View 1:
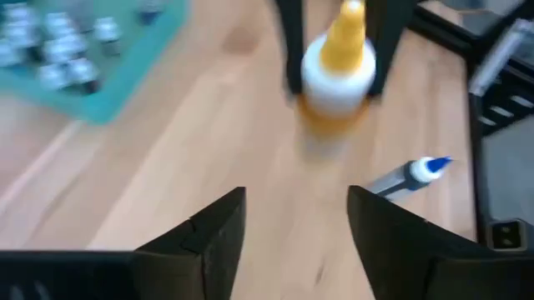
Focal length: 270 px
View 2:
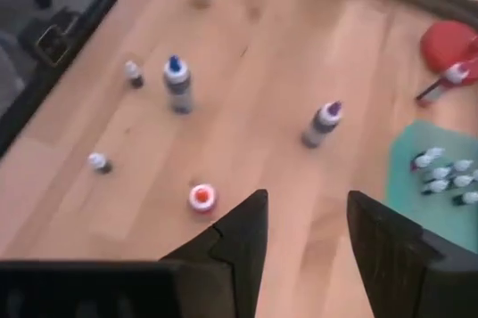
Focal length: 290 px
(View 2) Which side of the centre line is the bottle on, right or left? Right.
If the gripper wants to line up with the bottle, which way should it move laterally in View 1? Right.
